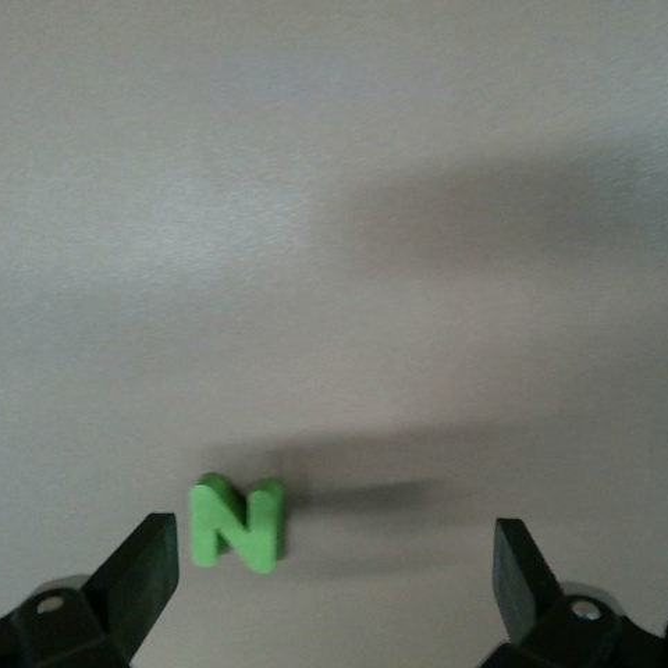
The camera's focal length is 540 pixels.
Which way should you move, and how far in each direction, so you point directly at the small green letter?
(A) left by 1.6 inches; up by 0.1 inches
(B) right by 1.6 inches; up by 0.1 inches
(A)

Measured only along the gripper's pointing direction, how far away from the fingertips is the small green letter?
0.7 inches

